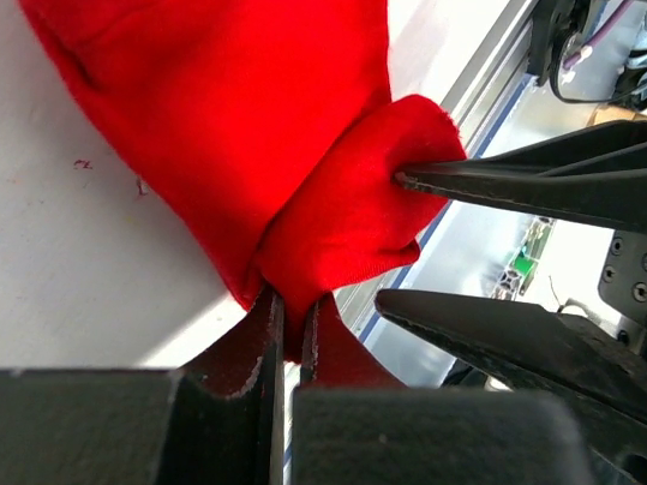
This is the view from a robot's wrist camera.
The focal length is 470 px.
- Does the direction the gripper faces take it within 4 centimetres of the red fabric sock at pixel [225, 64]? (yes/no)
= No.
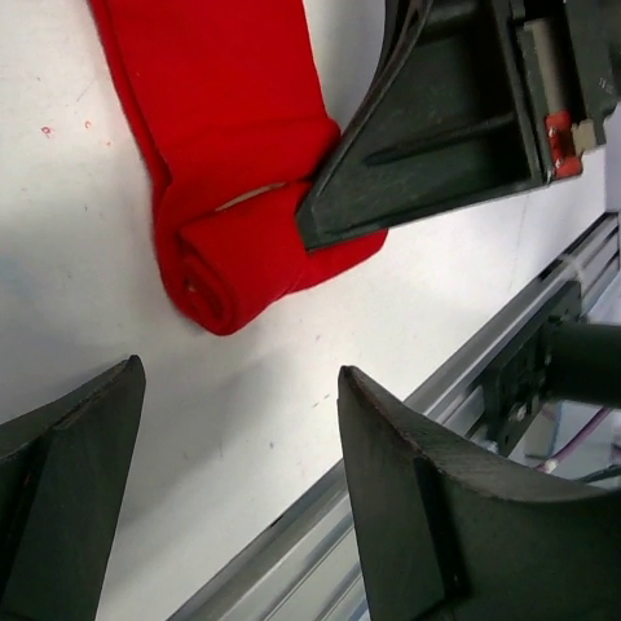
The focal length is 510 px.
- Does the direction the gripper faces take it within 3 centimetres of the red sock at pixel [215, 76]? (yes/no)
= No.
